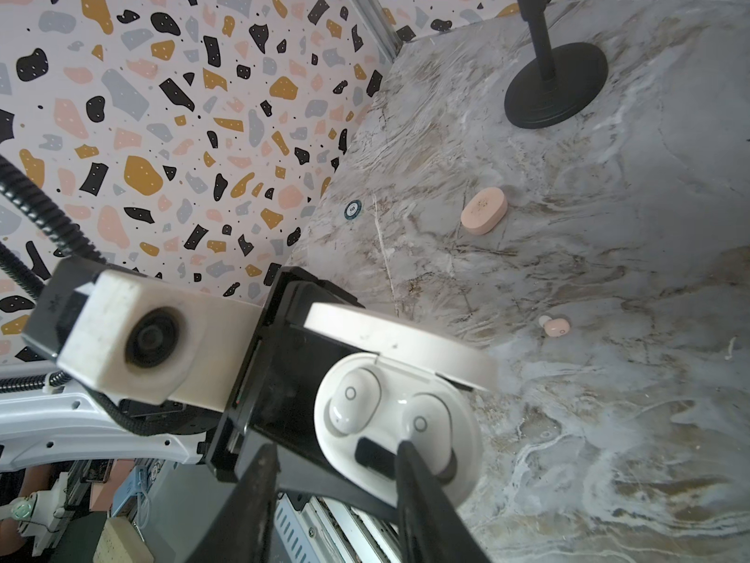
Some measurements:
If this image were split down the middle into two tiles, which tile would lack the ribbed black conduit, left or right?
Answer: Right.
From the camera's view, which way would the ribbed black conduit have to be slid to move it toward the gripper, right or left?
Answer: Right.
